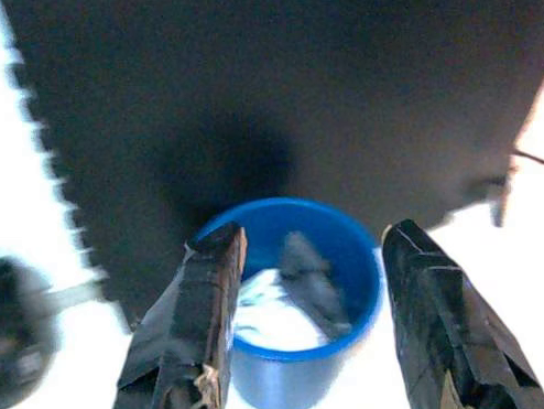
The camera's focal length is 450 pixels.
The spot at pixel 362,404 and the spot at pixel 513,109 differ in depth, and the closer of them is the spot at pixel 362,404.
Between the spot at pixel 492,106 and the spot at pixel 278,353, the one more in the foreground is the spot at pixel 278,353.
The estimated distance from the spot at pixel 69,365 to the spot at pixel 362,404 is 521 millimeters.
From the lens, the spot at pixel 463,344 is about 67 millimeters away.
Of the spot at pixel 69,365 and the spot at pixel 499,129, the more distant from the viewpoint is the spot at pixel 499,129.
